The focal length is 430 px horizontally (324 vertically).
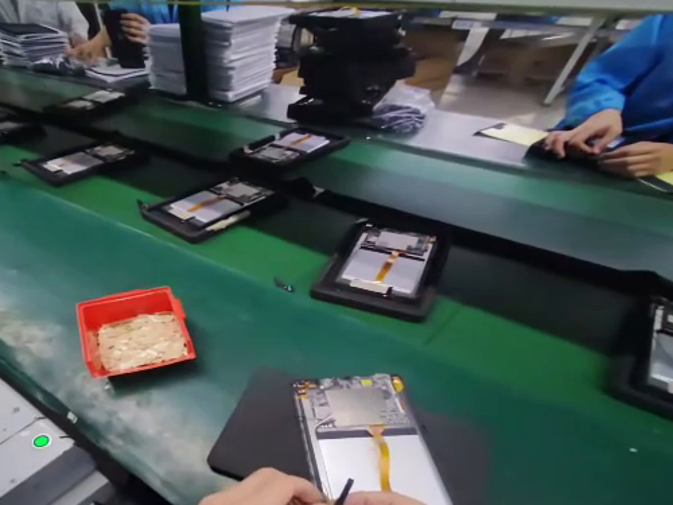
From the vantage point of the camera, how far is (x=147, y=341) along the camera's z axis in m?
0.491

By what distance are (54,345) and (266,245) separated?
0.387 m

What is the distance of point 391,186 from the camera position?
37.19 inches

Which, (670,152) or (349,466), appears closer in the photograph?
(349,466)

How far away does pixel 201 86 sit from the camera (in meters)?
1.295

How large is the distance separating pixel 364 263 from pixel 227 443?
40.6 centimetres

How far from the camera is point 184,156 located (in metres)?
0.988

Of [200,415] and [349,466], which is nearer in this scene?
[349,466]

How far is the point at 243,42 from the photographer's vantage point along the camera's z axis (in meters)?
1.251

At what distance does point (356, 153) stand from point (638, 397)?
788 millimetres

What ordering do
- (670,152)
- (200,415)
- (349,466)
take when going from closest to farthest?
1. (349,466)
2. (200,415)
3. (670,152)

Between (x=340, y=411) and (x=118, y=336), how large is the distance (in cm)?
29.8

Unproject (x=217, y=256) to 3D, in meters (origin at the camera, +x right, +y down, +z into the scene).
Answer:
(-0.188, 0.004, 0.676)

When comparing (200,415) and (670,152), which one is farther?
(670,152)

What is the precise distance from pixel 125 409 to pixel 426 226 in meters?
0.614

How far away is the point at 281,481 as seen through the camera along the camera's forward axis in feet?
0.892

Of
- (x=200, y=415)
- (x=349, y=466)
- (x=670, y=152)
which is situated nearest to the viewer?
(x=349, y=466)

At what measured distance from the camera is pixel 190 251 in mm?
679

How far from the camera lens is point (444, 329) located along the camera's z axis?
595 mm

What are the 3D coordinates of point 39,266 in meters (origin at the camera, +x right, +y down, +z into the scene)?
(-0.473, 0.019, 0.604)

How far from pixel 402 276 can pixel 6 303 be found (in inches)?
23.42

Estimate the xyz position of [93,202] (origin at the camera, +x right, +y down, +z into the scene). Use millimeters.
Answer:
(-467, -139, 782)

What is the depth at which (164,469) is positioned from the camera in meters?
0.360
